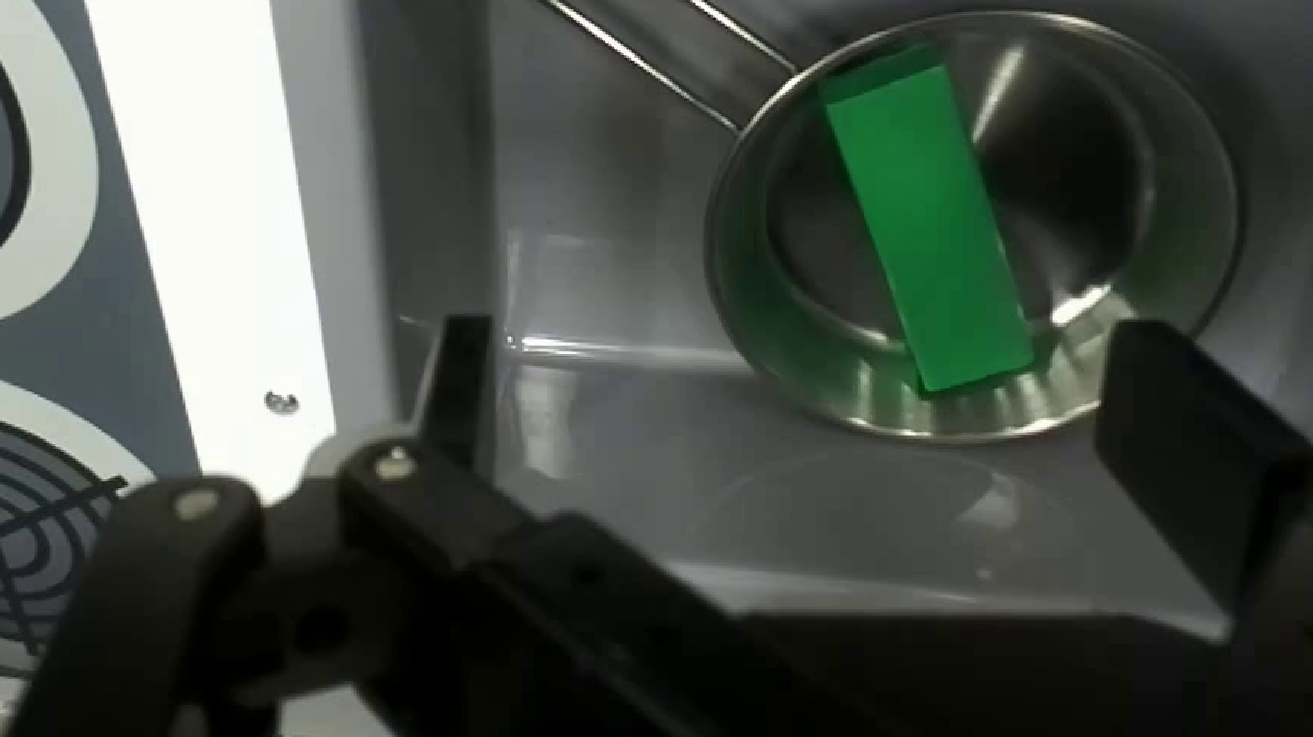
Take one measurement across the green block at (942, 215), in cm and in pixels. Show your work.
Real size ≈ 2.9 cm
Edges: (870, 240), (988, 201)
Apparent size = √((988 - 870)² + (240 - 201)²) = 124 px
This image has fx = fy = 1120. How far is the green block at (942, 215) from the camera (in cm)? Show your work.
Distance = focal length · real size / apparent size = 1120 · 2.9 / 124 = 26.2 cm
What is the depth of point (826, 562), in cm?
27.7
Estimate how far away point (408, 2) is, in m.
0.226
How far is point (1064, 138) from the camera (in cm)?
26.7
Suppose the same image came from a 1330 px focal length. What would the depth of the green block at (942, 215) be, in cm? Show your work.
Distance = focal length · real size / apparent size = 1330 · 2.9 / 124 = 31.1 cm
